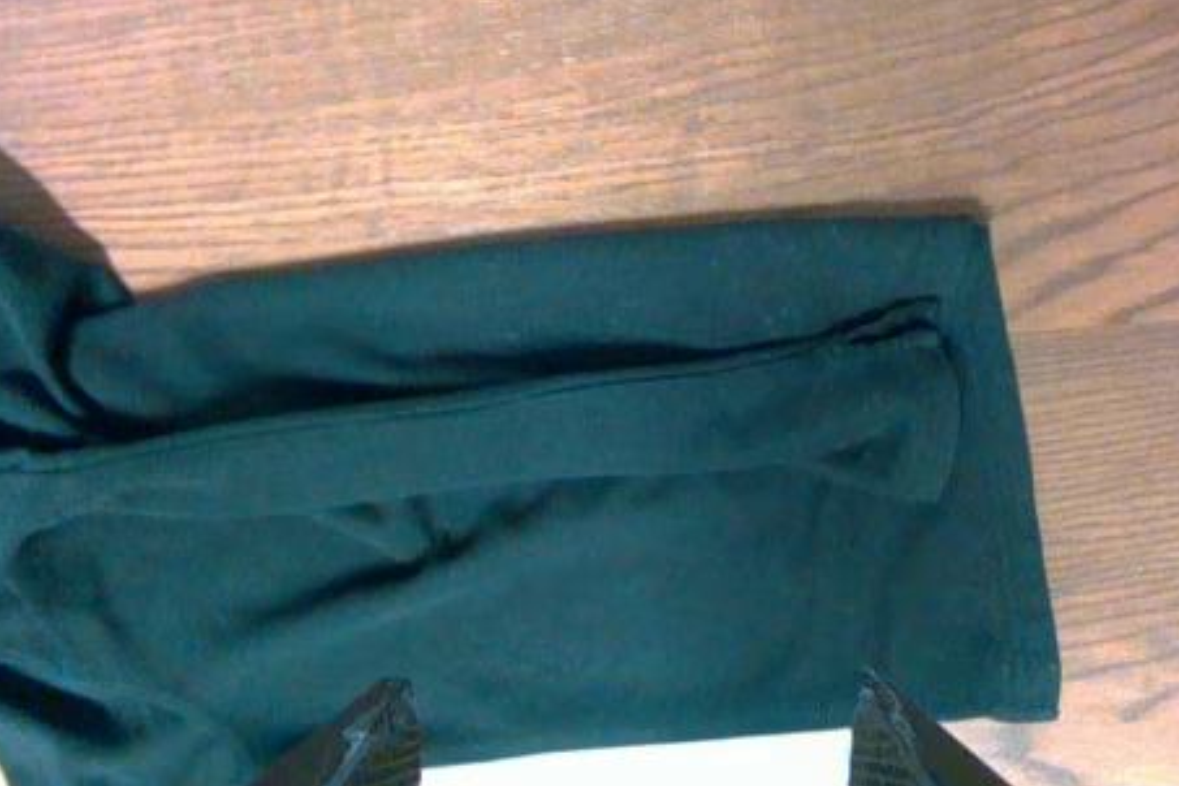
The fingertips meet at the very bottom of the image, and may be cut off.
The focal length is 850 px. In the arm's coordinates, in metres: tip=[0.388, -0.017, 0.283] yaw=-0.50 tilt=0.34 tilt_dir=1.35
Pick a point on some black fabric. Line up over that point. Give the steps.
Black fabric: pixel (597, 480)
Where the gripper would land: (703, 451)
Offset right in the image: about -0.049 m
Offset up in the image: about -0.015 m
Image right, in the arm's axes = (cos(yaw), sin(yaw)) = (cos(-0.50), sin(-0.50)) = (0.878, -0.479)
Image up, in the arm's axes = (-sin(yaw), cos(yaw)) = (0.479, 0.878)
Move = offset right * image right + offset up * image up = -0.049 * (0.878, -0.479) + (-0.015) * (0.479, 0.878) = (-0.050, 0.010) m
Goal = tip + move = (0.388, -0.017) + (-0.050, 0.010) = (0.338, -0.007) m
Distance to move = sqrt((-0.050)^2 + 0.010^2) = 0.051 m
Lined up before moving (within 0.02 m)? 0.051 >= 0.02, so no
